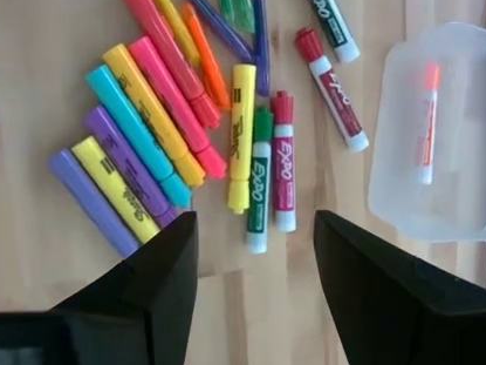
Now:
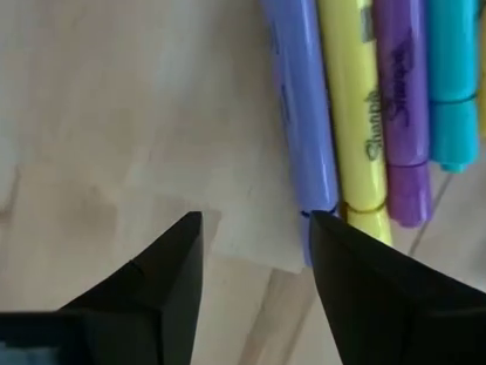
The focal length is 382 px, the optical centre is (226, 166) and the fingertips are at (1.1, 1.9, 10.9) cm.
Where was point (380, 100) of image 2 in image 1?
[132, 192]
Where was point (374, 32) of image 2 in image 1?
[114, 166]
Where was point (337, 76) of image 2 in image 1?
[106, 192]
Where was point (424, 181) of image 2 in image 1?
[174, 216]
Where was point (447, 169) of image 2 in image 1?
[183, 207]
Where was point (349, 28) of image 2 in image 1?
[100, 169]
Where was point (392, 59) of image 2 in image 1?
[128, 173]
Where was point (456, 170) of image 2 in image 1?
[186, 206]
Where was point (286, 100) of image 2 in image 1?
[88, 213]
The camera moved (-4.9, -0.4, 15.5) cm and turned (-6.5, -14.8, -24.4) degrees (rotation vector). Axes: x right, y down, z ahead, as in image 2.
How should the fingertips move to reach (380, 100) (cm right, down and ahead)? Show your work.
Same point in image 1: (132, 192)
Lens distortion: small
With the camera's turn undone = (132, 192) rotated by (6.5, 14.8, 24.4) degrees = (236, 130)
Parallax in x = 236 - 380 = -144 px
Pixels from centre = 236 - 226 = 10 px
Depth = (focal length · move right - pixels from centre · move ahead) / parallax = (382 · (-4.9) - 10 · 15.5) / (-144) = (-1871.8 - 155) / (-144) = -2026.8 / (-144) = 14.1 cm
Right of the camera = (x - centre x) · depth / focal length = (380 - 226) · 14.1 / 382 = 5.7 cm
Down from the camera = (y - centre y) · depth / focal length = (100 - 166) · 14.1 / 382 = -2.4 cm
From the fingertips = (right, down, depth) - fingertips = (5.7, -2.4, 14.1) - (1.1, 1.9, 10.9) = (4.6, -4.3, 3.2) cm
If I closed now, would that point be between the fingertips? no
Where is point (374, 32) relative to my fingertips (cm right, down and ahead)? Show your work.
Same point in image 1: (114, 166)
Lens distortion: small
With the camera's turn undone = (114, 166) rotated by (6.5, 14.8, 24.4) degrees = (231, 100)
Parallax in x = 231 - 374 = -143 px
Pixels from centre = 231 - 226 = 5 px
Depth = (focal length · move right - pixels from centre · move ahead) / parallax = (382 · (-4.9) - 5 · 15.5) / (-143) = (-1871.8 - 77.5) / (-143) = -1949.3 / (-143) = 13.6 cm
Right of the camera = (x - centre x) · depth / focal length = (374 - 226) · 13.6 / 382 = 5.3 cm
Down from the camera = (y - centre y) · depth / focal length = (32 - 166) · 13.6 / 382 = -4.8 cm
From the fingertips = (right, down, depth) - fingertips = (5.3, -4.8, 13.6) - (1.1, 1.9, 10.9) = (4.2, -6.7, 2.7) cm
If I closed now, would that point be between the fingertips? no
